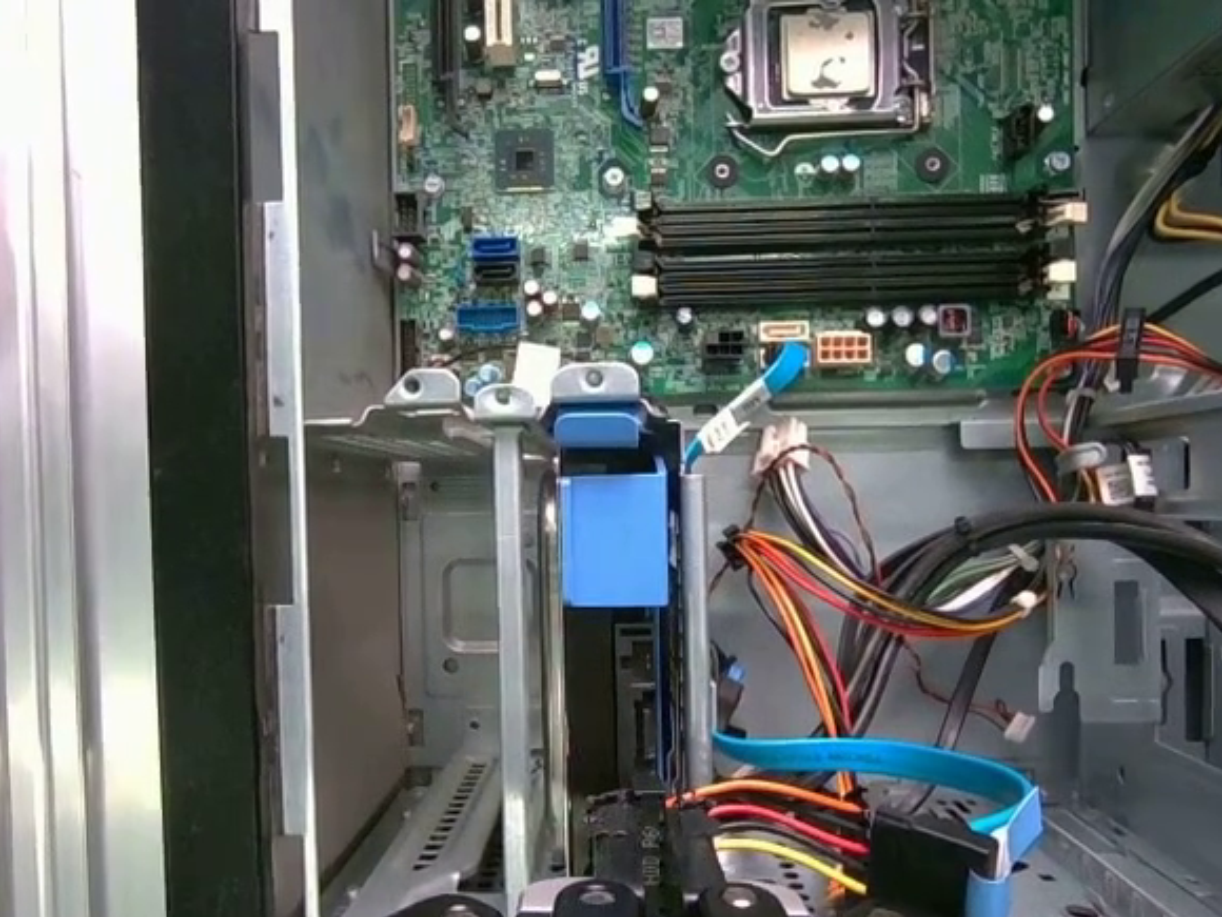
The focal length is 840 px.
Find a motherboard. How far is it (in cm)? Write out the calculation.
Location: (675, 188)
Edge pixels: (397, 201), (1075, 201)
Apparent span = 1075 − 397 = 678 px
Real span ≈ 23.8 cm
Distance = focal length × real span ÷ apparent span = 840 × 23.8 ÷ 678 = 29.5 cm
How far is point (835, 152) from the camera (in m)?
0.30
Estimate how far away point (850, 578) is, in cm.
24.3
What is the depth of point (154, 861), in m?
0.34
